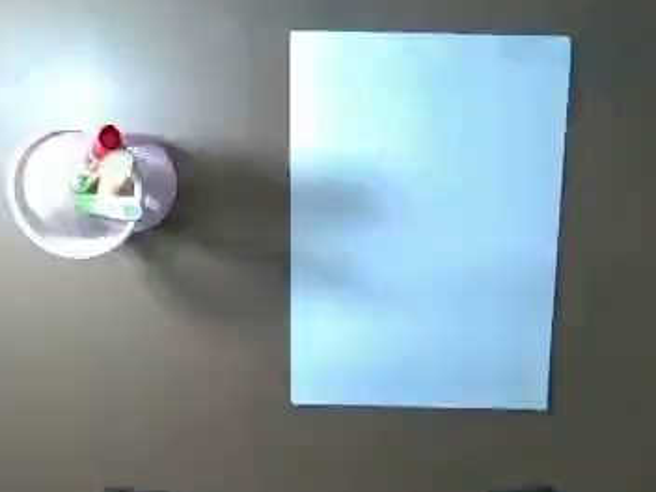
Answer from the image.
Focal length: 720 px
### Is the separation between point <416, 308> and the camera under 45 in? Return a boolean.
True

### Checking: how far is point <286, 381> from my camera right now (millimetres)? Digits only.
600

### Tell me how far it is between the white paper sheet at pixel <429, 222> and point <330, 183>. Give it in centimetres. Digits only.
8.4

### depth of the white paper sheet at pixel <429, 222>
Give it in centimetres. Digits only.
56.9

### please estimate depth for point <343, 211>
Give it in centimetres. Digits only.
57.3

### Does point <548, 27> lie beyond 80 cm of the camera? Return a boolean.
False

